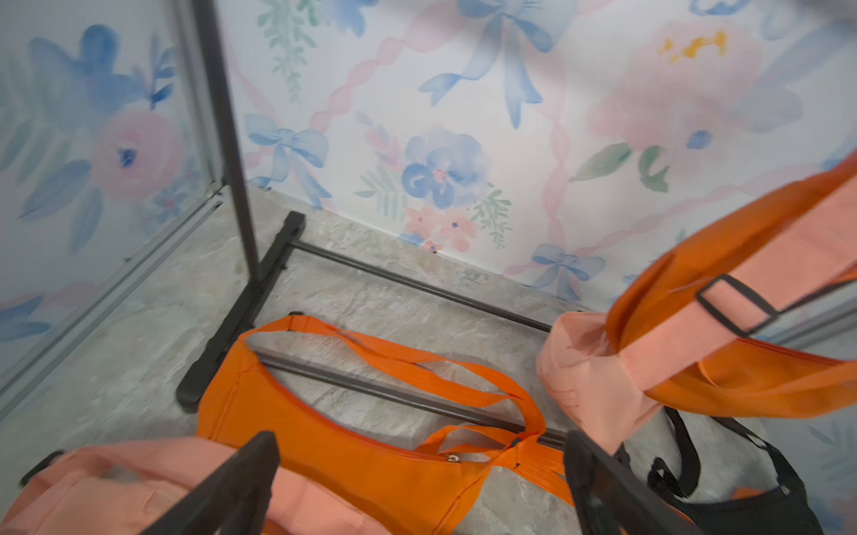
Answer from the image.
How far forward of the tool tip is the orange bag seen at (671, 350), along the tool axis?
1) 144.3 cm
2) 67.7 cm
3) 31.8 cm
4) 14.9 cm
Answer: 4) 14.9 cm
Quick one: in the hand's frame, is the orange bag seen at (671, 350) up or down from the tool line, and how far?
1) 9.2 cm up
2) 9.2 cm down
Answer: 2) 9.2 cm down
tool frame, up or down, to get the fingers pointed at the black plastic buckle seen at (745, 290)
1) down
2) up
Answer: 1) down
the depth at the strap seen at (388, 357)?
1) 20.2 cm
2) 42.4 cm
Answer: 2) 42.4 cm
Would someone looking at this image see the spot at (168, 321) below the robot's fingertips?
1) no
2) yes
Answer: 1) no
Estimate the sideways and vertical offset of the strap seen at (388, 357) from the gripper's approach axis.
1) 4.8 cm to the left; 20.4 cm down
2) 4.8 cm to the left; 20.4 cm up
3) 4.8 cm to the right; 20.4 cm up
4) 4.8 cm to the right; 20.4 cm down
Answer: 1) 4.8 cm to the left; 20.4 cm down
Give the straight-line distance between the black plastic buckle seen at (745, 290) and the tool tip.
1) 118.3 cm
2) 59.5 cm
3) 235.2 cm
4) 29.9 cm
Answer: 4) 29.9 cm
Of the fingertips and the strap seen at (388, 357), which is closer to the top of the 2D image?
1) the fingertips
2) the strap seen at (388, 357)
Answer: 2) the strap seen at (388, 357)
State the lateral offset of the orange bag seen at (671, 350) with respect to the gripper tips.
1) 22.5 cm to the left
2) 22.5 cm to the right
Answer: 2) 22.5 cm to the right
